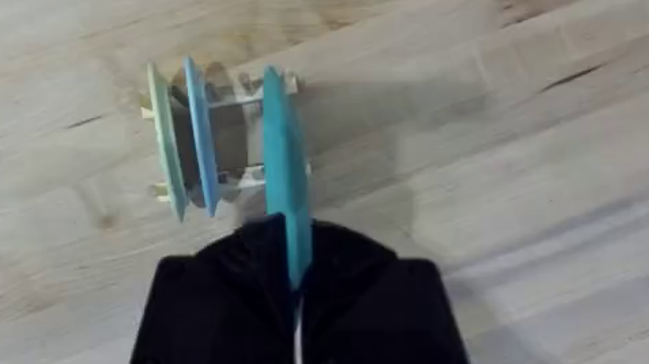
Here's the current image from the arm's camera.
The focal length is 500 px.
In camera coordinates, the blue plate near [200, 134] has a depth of 29.4 centimetres.
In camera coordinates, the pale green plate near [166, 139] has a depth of 29.3 centimetres.
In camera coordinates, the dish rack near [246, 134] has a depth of 41.0 centimetres.
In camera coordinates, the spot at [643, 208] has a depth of 43.9 centimetres.
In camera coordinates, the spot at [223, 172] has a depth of 40.3 centimetres.
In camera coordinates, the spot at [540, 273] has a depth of 43.3 centimetres.
